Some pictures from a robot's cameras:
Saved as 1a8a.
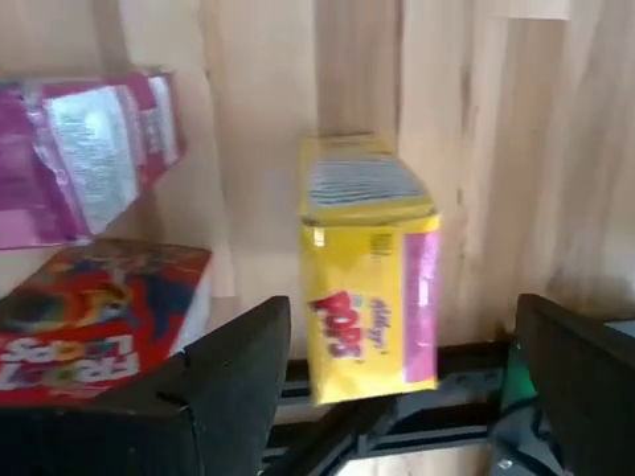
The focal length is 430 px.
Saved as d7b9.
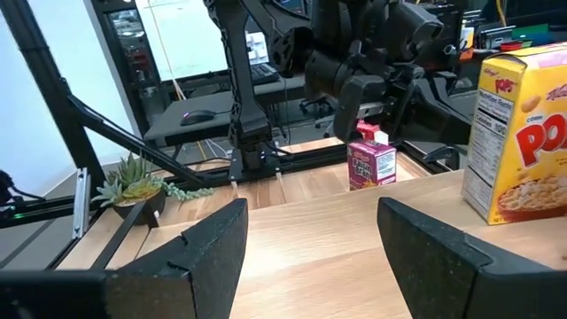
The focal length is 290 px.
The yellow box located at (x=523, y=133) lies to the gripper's right.
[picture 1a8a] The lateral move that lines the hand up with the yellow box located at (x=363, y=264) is 1.2 cm to the left.
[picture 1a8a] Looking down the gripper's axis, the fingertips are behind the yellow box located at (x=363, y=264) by 1.8 cm.
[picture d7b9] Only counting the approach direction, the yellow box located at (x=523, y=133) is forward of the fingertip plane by 7.7 cm.
